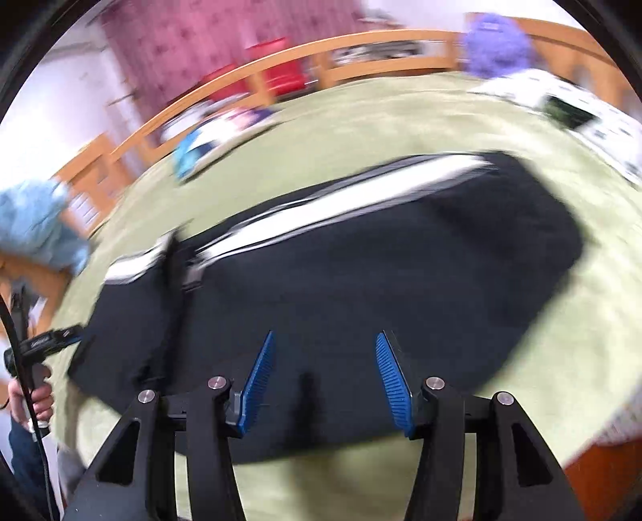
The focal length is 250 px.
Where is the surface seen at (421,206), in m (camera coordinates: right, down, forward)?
(0.085, -0.060, 0.205)

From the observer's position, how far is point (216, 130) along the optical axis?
57.6 cm

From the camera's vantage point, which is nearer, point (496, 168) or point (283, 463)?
point (283, 463)

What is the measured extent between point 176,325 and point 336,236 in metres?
0.185

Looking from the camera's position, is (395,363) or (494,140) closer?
(395,363)

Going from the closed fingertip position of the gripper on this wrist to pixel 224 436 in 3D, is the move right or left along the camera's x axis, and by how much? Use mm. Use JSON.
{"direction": "left", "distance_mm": 30}

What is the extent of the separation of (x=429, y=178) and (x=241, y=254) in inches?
8.01

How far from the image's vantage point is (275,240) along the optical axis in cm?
24.0

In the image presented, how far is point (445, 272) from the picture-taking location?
166mm

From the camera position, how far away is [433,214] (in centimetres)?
19.7

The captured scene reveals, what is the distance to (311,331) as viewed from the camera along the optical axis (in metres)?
0.173

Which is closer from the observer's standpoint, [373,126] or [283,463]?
[283,463]

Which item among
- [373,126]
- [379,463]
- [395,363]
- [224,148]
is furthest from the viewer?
[224,148]

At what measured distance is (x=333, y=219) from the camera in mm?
231

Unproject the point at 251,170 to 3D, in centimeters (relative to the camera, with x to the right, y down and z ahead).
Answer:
(-15.5, -21.4, 46.5)

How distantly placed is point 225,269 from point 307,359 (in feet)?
0.461

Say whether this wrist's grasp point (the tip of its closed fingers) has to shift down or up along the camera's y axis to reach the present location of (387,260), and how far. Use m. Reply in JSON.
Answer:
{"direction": "up", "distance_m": 0.047}

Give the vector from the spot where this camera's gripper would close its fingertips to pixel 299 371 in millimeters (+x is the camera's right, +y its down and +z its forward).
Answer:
(-19, 30, 28)

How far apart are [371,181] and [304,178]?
166 millimetres

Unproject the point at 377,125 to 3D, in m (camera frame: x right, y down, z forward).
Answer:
(0.112, -0.320, 0.459)

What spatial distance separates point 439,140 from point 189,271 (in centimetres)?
43.0

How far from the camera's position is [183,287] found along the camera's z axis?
0.805 feet

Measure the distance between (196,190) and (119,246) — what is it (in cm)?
28.1

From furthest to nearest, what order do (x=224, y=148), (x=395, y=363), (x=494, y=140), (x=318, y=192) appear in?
(x=224, y=148) → (x=494, y=140) → (x=318, y=192) → (x=395, y=363)

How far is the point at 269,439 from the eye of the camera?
13.6 centimetres

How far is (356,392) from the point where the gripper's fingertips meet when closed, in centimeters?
4.3

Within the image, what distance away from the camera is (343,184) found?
0.250 m
